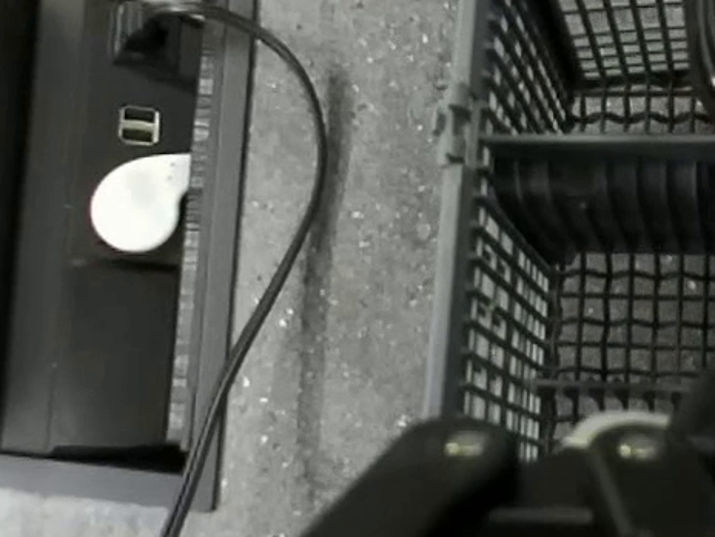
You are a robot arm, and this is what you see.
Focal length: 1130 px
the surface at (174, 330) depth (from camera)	47.0 centimetres.
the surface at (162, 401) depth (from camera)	46.9 centimetres.
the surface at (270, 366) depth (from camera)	44.5 centimetres.
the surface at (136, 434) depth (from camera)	47.3 centimetres.
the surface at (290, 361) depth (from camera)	44.1 centimetres.
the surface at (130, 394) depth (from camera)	47.5 centimetres.
